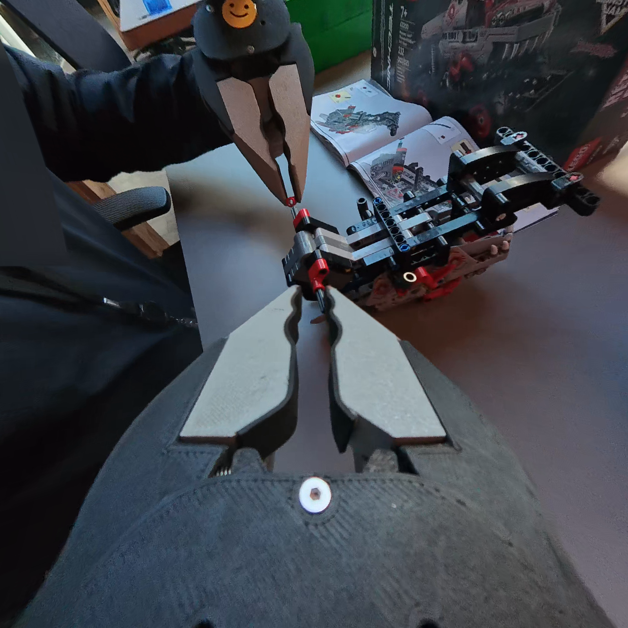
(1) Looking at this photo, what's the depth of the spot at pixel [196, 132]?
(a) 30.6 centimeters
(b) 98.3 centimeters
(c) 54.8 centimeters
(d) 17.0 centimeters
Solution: (a)
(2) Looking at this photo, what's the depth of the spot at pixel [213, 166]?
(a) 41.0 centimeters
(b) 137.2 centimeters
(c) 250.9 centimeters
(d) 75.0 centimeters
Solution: (a)
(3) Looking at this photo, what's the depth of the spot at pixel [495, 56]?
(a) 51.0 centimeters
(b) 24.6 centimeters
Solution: (b)
